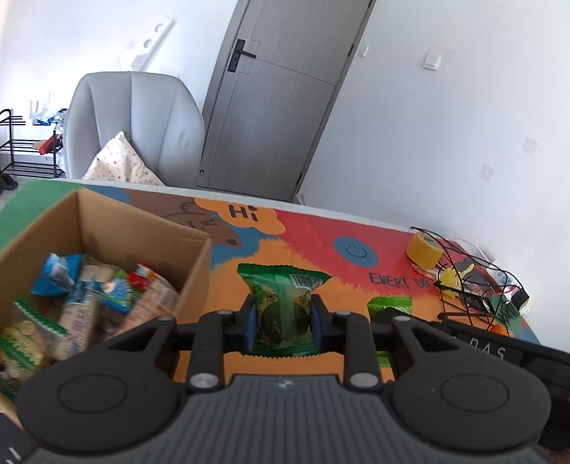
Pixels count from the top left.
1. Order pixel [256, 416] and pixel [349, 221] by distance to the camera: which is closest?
That would be pixel [256, 416].
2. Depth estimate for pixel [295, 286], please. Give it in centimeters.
Roughly 13.5 centimetres from the viewpoint.
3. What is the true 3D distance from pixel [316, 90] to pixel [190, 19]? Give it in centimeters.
About 101.0 centimetres apart.
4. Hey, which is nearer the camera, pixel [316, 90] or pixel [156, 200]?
Pixel [156, 200] is closer.
